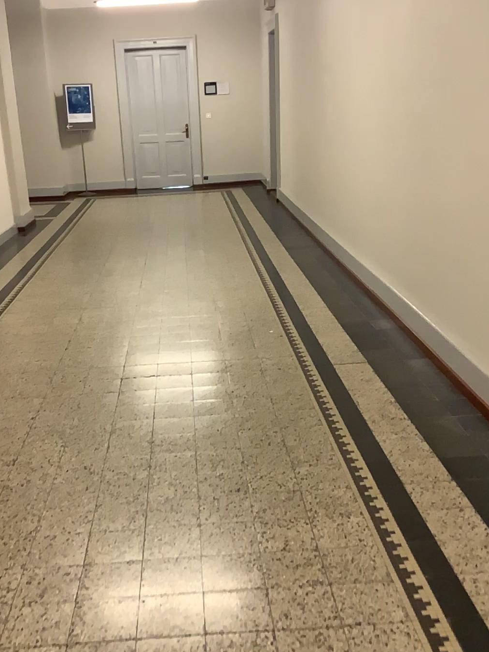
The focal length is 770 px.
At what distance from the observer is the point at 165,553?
2649 mm

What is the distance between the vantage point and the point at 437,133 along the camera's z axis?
4.27 meters

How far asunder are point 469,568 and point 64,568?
133 cm

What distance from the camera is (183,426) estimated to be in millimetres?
3681

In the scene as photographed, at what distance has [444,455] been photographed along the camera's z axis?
3.29m

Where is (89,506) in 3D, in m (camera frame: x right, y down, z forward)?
(-0.60, 0.70, 2.98)

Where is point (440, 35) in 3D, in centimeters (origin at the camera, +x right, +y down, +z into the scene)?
(103, -153, 410)

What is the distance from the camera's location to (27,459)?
11.1ft

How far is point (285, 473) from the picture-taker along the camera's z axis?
10.5 ft

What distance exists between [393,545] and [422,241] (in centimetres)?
241

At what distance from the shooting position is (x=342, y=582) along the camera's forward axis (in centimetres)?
247

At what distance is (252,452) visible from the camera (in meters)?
3.41

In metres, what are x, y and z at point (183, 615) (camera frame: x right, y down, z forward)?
(-0.18, 0.87, 2.32)

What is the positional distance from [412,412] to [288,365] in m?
0.89

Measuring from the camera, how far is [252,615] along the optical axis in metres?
2.32
